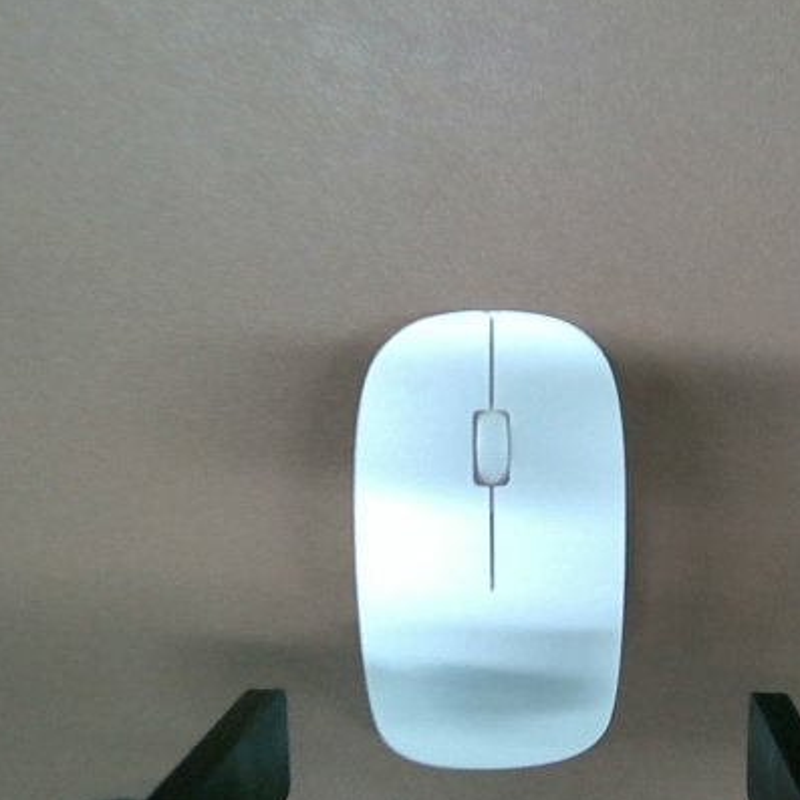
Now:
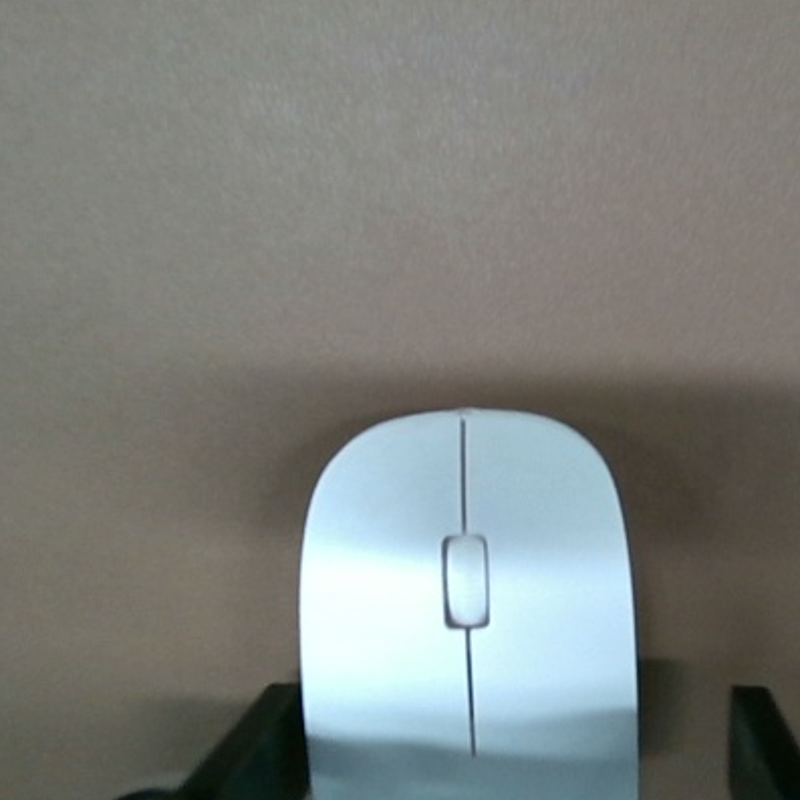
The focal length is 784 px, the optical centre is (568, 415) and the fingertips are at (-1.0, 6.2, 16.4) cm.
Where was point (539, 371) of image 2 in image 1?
[556, 285]
